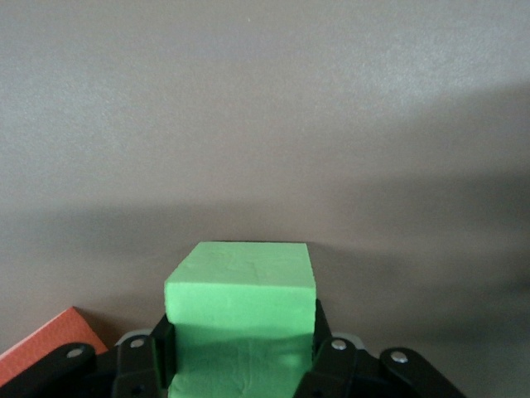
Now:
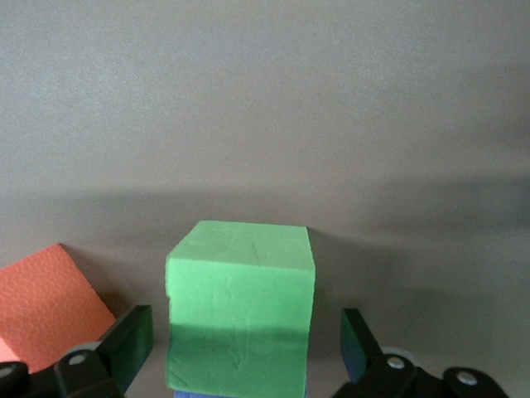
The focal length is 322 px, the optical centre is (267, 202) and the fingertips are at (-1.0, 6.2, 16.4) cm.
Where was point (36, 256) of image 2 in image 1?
[52, 324]
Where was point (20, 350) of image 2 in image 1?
out of view
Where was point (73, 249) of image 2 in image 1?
[86, 311]
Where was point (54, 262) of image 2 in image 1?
[69, 327]
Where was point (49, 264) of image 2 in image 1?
[65, 331]
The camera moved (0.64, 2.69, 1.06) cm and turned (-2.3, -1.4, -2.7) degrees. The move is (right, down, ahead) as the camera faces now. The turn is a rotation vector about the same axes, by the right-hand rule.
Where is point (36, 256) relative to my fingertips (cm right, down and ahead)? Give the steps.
Match in image 1: (52, 324)
Lens distortion: small
With the camera's turn undone = (52, 324) rotated by (2.3, 1.4, 2.7) degrees = (61, 298)
Shift in y = 298 - 256 = 42 px
Pixels from centre = 298 - 202 = 96 px
Depth = (focal length × move down - pixels from centre × move ahead) / shift = (322 × 2.69 - 96 × 1.06) / 42 = (866.18 - 101.76) / 42 = 764.42 / 42 = 18.2 cm
Right of the camera ≈ -13.3 cm
Down from the camera ≈ 3.1 cm
From the fingertips = (right, down, depth) - fingertips = (-13.3, 3.1, 18.2) - (-1.0, 6.2, 16.4) = (-12.3, -3.1, 1.8) cm
Between the fingers? no
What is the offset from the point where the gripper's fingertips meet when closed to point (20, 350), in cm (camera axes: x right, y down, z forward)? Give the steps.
Match in image 1: out of view, so can't triangulate
Depth by eye ≈ 14.3 cm
Right of the camera = (x - centre x) × depth / focal length = (20 - 267) × 14.3 / 322 = -11.0 cm
Down from the camera = (y - centre y) × depth / focal length = (350 - 202) × 14.3 / 322 = 6.6 cm
From the fingertips = (right, down, depth) - fingertips = (-11.0, 6.6, 14.3) - (-1.0, 6.2, 16.4) = (-10.0, 0.4, -2.1) cm
Between the fingers? no
